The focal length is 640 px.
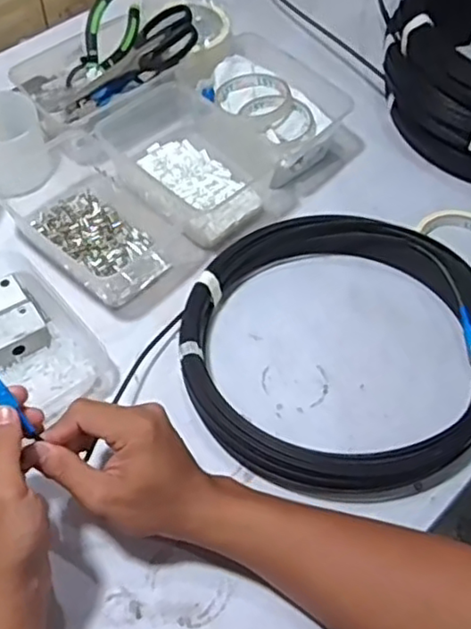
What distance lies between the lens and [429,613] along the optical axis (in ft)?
1.295

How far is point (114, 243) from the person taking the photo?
66.1 centimetres

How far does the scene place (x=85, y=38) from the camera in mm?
743

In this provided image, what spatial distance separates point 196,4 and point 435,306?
0.466 metres

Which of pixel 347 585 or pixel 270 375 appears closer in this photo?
pixel 347 585

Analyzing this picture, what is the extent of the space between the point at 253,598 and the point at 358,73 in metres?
0.649

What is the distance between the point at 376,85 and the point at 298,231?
11.67 inches

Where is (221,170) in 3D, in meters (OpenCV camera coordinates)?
(-0.015, -0.156, 0.709)

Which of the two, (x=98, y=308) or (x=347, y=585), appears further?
(x=98, y=308)

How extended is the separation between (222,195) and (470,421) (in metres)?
0.340

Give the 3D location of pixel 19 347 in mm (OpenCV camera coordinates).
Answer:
(-193, 30, 574)

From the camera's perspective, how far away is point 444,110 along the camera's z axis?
2.259ft

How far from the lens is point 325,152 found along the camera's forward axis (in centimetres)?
73.9

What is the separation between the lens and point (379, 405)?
22.16 inches

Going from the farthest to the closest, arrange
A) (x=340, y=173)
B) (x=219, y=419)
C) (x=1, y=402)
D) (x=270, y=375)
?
(x=340, y=173)
(x=270, y=375)
(x=219, y=419)
(x=1, y=402)

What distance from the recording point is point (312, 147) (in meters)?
0.694

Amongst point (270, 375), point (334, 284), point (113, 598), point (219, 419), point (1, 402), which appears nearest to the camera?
point (1, 402)

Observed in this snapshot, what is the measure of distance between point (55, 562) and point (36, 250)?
32.3 centimetres

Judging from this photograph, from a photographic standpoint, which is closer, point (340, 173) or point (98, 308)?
point (98, 308)

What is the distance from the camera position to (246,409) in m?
0.559

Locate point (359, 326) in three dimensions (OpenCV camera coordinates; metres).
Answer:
(0.118, 0.012, 0.615)

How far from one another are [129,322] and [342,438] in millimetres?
230

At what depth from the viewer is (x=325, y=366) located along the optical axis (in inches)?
23.26
